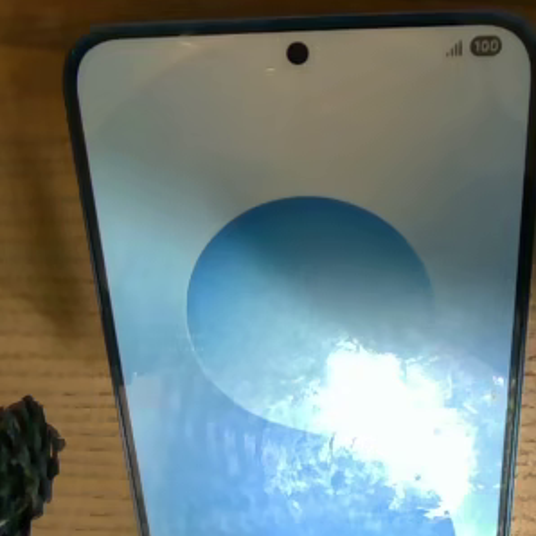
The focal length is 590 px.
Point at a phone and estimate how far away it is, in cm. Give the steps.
Pixel: (306, 150)
Edges: (98, 289), (527, 289)
Apparent size = 527 − 98 = 429 px
Actual size ≈ 7.5 cm
Depth = focal length × actual size ÷ apparent size = 590 × 7.5 ÷ 429 = 10.3 cm
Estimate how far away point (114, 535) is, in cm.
12.9
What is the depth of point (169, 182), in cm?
9.6
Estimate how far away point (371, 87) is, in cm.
9.1
